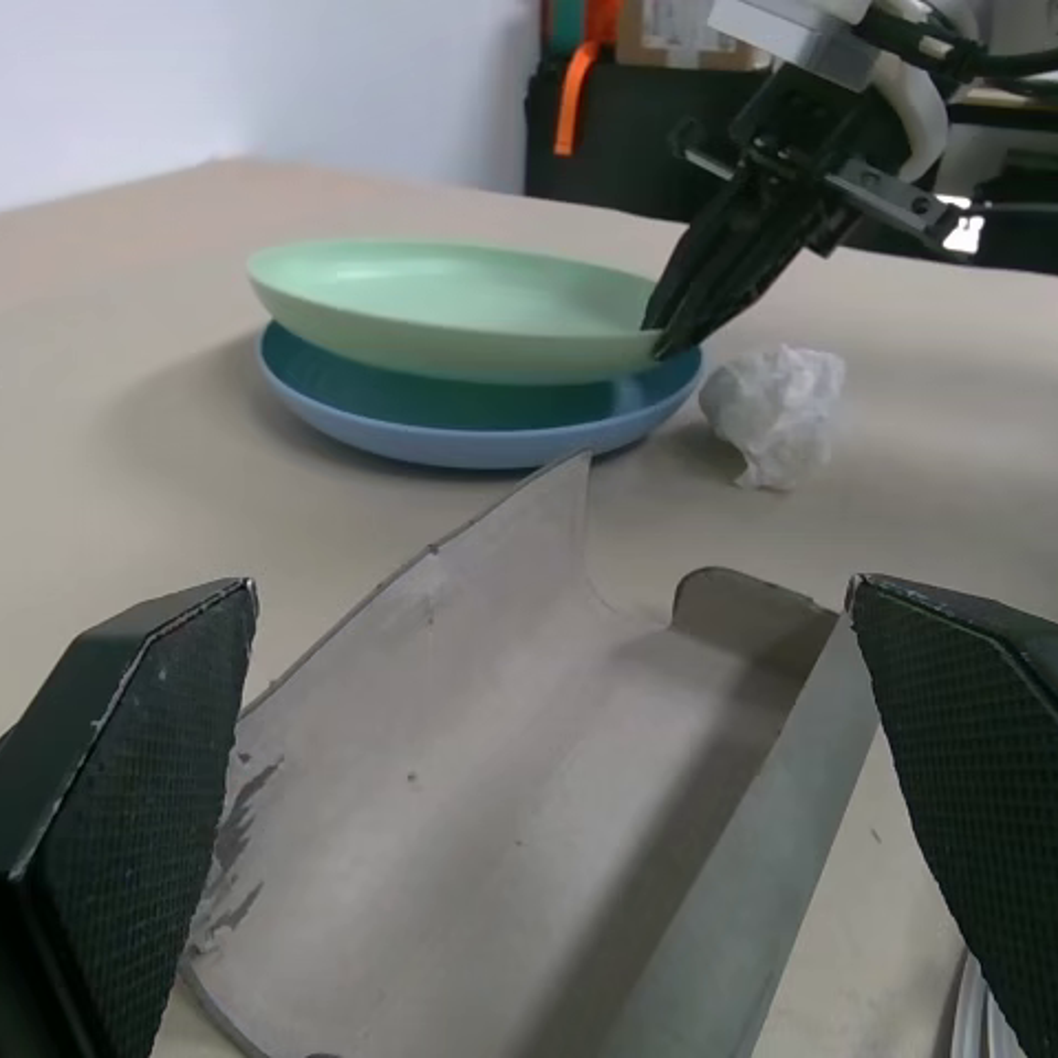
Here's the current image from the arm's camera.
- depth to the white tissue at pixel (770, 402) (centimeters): 31
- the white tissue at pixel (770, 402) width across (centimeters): 5
